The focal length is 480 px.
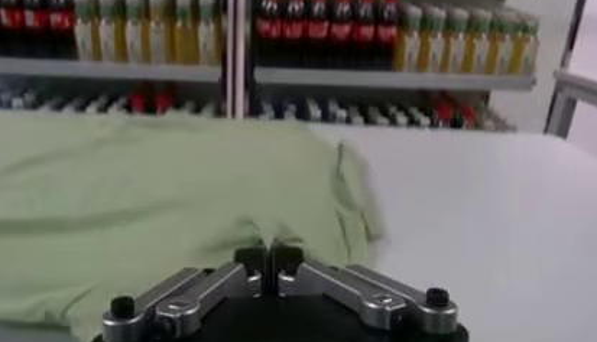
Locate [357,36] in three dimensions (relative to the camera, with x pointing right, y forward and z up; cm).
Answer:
(17.7, 146.3, 40.5)

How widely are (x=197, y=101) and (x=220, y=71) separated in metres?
0.256

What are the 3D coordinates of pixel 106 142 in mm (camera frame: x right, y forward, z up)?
(-226, 556, 34)

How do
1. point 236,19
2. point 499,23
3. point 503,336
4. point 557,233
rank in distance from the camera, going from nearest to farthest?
point 503,336, point 557,233, point 236,19, point 499,23

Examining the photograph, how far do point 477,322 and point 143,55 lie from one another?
1.345 meters

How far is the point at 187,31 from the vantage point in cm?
142.7

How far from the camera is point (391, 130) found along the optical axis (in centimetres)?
68.1

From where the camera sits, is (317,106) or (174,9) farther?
(317,106)

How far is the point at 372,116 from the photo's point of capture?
1600 millimetres

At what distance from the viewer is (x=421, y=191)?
489mm

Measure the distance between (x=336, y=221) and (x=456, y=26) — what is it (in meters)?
1.239

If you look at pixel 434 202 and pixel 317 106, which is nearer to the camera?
pixel 434 202

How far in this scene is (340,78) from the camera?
145.1 cm

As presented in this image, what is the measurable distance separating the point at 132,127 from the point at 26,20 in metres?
1.033

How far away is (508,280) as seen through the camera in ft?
1.139

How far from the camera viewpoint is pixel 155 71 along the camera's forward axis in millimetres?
1419

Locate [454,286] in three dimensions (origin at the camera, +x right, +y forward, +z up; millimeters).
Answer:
(109, 336, -81)

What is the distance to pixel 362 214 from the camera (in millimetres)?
424

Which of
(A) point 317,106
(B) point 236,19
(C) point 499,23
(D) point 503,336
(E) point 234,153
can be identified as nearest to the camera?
(D) point 503,336

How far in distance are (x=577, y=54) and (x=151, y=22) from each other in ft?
5.903

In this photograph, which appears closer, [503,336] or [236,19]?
[503,336]

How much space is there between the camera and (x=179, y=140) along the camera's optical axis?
22.69 inches

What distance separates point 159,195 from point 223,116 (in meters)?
1.010
